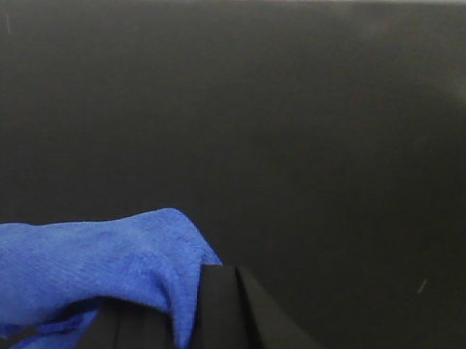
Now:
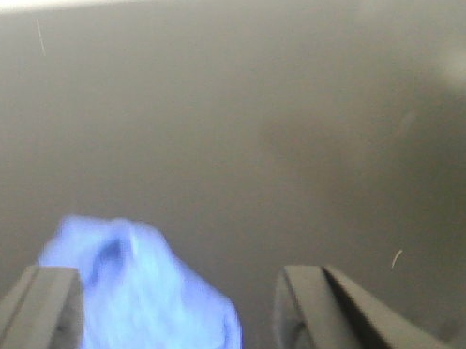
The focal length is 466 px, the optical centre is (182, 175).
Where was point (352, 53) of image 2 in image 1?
[356, 69]
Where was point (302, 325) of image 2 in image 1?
on the gripper
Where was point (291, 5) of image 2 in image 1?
[291, 17]
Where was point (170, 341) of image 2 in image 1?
out of view
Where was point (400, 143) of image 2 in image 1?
[414, 166]
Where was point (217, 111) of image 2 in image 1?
[206, 112]
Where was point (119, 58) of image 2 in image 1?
[98, 46]
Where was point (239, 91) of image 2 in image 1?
[232, 93]
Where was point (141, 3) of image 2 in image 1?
out of view
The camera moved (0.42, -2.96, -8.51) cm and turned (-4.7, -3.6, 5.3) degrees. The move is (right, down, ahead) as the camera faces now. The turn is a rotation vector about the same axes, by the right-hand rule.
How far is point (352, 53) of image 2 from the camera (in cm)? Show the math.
Same point in image 1: (356, 69)
Lens distortion: small
With the camera's turn undone = (356, 69) rotated by (4.7, 3.6, -5.3) degrees = (382, 7)
Disparity in y = 7 − 53 = -46 px
Pixels from centre = 7 − 175 = -168 px
Depth = (focal length × move down − pixels from centre × move ahead) / disparity = (466 × (-2.96) − (-168) × (-8.51)) / (-46) = (-1379.36 − 1429.68) / (-46) = -2809.04 / (-46) = 61.1 cm
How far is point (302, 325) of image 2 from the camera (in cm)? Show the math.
Same point in image 1: it moves with the camera, so can't triangulate
Depth ≈ 9.3 cm
